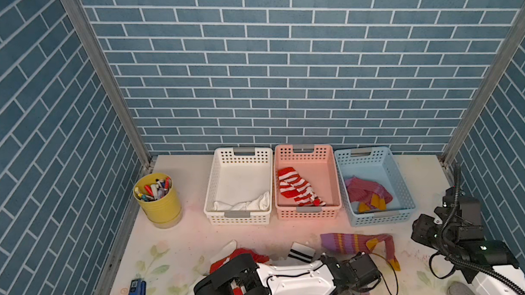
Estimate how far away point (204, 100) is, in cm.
106.9
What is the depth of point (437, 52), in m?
0.943
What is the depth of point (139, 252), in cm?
98.3
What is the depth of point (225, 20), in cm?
87.1
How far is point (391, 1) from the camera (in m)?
0.828
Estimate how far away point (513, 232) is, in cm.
92.4
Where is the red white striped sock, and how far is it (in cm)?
(296, 187), 107.2 cm
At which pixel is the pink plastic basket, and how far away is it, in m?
(306, 187), 1.074 m
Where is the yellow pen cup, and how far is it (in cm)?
(154, 192), 96.5 cm
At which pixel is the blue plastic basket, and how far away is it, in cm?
(376, 192), 103.7 cm
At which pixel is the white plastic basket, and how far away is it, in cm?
(237, 190), 113.9 cm
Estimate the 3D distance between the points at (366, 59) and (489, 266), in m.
0.684
